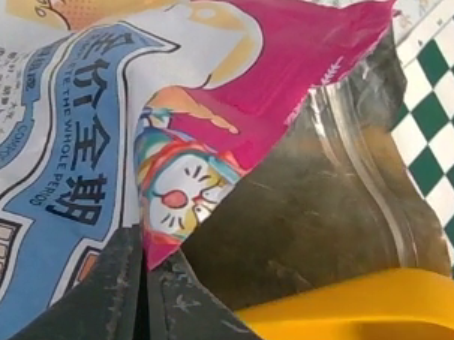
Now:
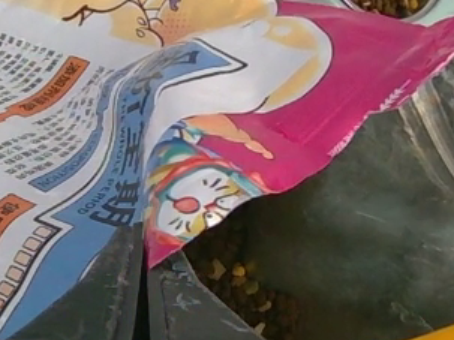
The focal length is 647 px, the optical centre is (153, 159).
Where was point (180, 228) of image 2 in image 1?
moved
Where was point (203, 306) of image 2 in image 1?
on the gripper
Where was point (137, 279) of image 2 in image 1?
on the gripper
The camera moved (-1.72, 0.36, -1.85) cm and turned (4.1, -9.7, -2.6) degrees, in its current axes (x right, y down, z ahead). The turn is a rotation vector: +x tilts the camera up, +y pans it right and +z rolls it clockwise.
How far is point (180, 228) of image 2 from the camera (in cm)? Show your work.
Same point in image 1: it moved, so can't triangulate
Estimated depth ≈ 13.0 cm
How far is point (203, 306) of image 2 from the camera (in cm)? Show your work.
Same point in image 1: it moves with the camera, so can't triangulate
Estimated depth ≈ 9.6 cm
